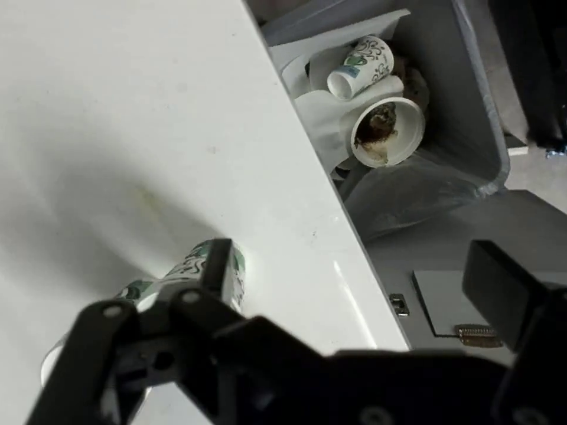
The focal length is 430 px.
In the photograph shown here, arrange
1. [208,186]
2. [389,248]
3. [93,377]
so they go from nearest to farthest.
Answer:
[93,377] → [208,186] → [389,248]

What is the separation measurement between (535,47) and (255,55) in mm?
896

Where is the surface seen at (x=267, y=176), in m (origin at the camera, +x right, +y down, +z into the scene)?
(-0.016, -0.035, 0.424)

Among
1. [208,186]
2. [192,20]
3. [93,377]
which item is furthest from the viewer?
[208,186]

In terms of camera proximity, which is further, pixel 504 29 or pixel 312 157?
pixel 504 29

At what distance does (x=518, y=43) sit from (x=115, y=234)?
3.390 feet

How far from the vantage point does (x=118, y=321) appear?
0.333 ft

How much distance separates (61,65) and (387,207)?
582 millimetres

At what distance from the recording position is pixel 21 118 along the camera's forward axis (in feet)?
1.384

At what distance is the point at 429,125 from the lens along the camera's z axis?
3.016 ft

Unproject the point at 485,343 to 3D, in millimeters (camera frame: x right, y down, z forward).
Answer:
(256, 167, 563)

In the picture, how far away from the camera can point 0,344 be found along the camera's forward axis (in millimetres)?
509

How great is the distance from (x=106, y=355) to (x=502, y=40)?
1245 mm

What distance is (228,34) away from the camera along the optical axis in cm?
38.7

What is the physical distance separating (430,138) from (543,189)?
0.625 meters

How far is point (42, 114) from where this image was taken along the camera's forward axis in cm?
41.9

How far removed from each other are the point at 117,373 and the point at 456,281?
0.653 metres

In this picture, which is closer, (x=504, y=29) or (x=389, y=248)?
(x=389, y=248)

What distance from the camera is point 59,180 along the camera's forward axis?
17.29 inches

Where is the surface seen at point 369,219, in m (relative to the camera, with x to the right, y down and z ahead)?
(0.156, 0.014, 0.800)

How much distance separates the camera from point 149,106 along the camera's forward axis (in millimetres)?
410

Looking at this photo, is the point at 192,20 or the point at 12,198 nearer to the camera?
the point at 192,20

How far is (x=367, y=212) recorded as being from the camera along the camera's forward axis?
32.25 inches
